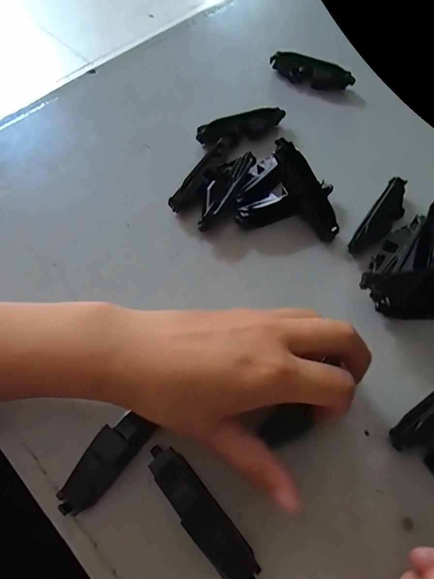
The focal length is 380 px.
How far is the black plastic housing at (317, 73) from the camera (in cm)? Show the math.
Edge pixels: (270, 59), (354, 84)
Physical span: about 8.2 cm
Span in pixels = sqrt((354 - 270)^2 + (84 - 59)^2) = 88 px
Distance = focal length * physical span / span in pixels = 380 * 8.2 / 88 = 35.4 cm
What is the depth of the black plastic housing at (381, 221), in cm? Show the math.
Edge pixels: (406, 180), (354, 256)
Physical span: about 7.0 cm
Span in pixels = sqrt((406 - 354)^2 + (256 - 180)^2) = 92 px
Distance = focal length * physical span / span in pixels = 380 * 7.0 / 92 = 28.9 cm
